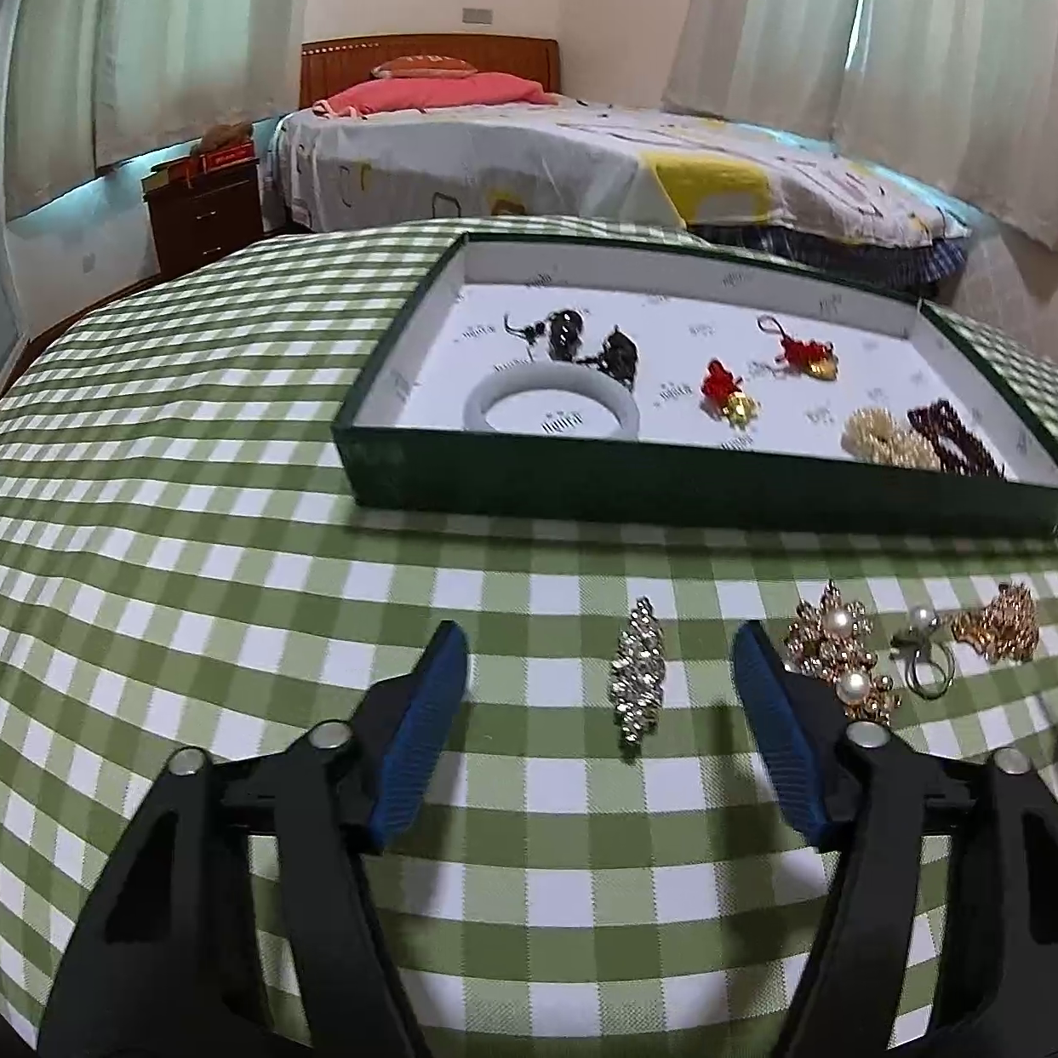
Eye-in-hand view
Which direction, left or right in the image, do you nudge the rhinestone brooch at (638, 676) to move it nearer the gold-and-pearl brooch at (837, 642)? right
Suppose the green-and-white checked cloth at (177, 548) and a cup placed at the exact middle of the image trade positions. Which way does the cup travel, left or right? left
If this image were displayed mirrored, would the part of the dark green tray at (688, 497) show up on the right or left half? left
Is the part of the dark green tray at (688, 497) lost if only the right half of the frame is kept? no
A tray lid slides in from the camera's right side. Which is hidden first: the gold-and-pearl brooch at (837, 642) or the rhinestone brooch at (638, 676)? the gold-and-pearl brooch
